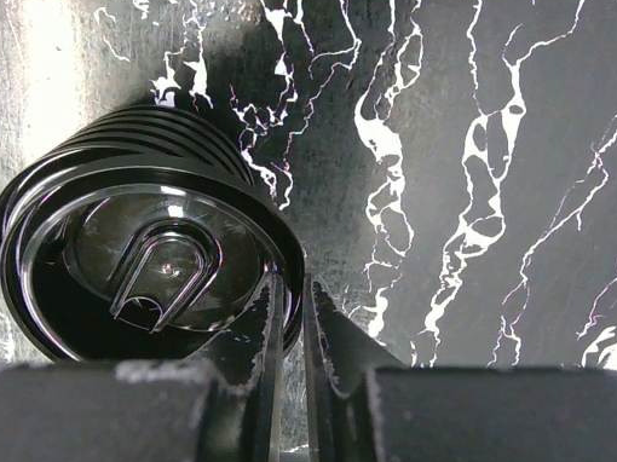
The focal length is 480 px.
How far away does the top lid seen at (162, 253) sit from the point where this was shot?
(A) 15.3cm
(B) 8.0cm
(A)
Which one is less deep in the scene, the spot at pixel (334, 177) or the spot at pixel (252, 356)?
(A) the spot at pixel (252, 356)
(B) the spot at pixel (334, 177)
(A)
I'd like the distance from the camera to the spot at pixel (241, 253).
(A) 15.1cm
(B) 7.6cm
(A)
Could you estimate how far the spot at pixel (359, 196) is from the camera?
(A) 36.8cm
(B) 23.9cm
(C) 10.1cm
(D) 15.6cm
(B)
What's the depth of the spot at pixel (382, 248) in this frame?
(A) 38.7cm
(B) 25.5cm
(B)
